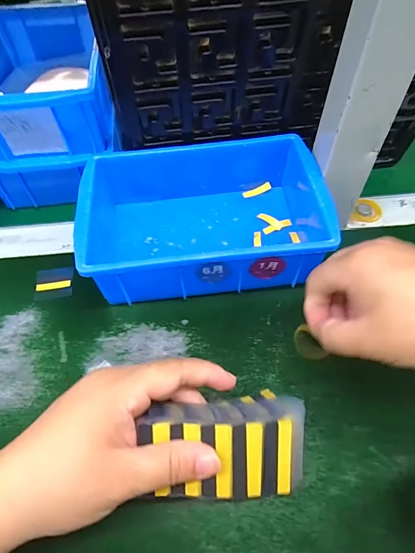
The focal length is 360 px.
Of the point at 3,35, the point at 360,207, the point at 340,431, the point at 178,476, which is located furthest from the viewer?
the point at 3,35

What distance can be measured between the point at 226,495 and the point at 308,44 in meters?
0.32

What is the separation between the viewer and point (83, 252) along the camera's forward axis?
266mm

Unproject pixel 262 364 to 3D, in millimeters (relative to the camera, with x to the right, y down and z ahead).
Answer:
(43, 68, 278)

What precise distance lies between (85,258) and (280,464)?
18.7cm

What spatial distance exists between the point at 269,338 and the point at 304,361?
32mm

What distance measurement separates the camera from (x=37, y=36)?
416 mm

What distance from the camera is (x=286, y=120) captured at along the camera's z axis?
1.092 ft

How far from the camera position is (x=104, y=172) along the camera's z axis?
1.096 ft

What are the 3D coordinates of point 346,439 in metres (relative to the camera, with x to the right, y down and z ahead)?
(0.095, 0.111, 0.245)

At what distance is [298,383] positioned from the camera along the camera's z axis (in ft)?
0.88

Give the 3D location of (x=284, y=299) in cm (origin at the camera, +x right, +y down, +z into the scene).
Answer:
(6.6, 2.0, 31.0)

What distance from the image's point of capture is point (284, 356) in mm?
280

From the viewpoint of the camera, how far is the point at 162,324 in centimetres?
30.0

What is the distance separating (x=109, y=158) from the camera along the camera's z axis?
1.080 feet

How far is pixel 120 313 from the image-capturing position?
30.4 cm

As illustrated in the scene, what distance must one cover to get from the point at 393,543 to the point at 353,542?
0.076 ft

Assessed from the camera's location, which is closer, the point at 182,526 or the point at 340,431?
the point at 182,526

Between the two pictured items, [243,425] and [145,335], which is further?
[145,335]

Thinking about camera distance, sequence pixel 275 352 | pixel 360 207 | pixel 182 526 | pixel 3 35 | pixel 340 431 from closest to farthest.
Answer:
pixel 182 526 → pixel 340 431 → pixel 275 352 → pixel 360 207 → pixel 3 35

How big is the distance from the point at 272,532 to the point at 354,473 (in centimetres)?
6.4

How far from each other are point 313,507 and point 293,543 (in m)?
0.02
